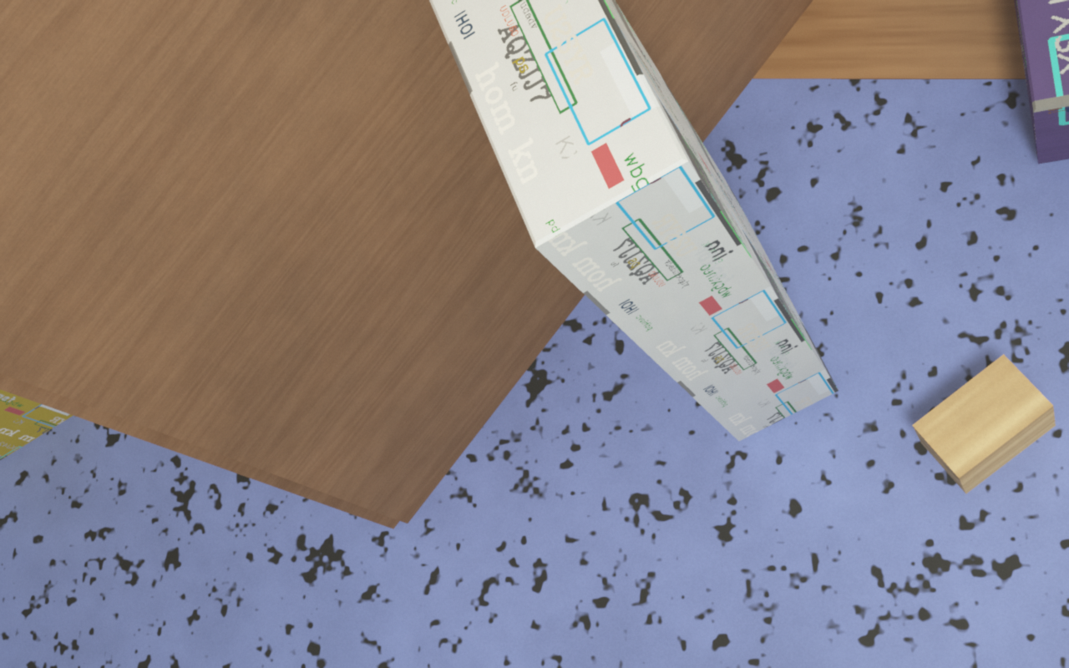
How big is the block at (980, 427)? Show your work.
Physical span ~ 3.7 cm
Edge pixels: (937, 461), (1034, 386)
Span in pixels = sqrt((1034 - 937)**2 + (461 - 386)**2) = 123 px
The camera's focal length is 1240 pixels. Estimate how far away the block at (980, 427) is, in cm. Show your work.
Distance = focal length * physical span / span in pixels = 1240 * 3.7 / 123 = 37.3 cm
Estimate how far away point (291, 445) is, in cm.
40.0
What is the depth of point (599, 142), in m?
0.279
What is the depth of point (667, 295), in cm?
32.1
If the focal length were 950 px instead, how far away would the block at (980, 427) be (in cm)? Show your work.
Distance = focal length * physical span / span in pixels = 950 * 3.7 / 123 = 28.6 cm
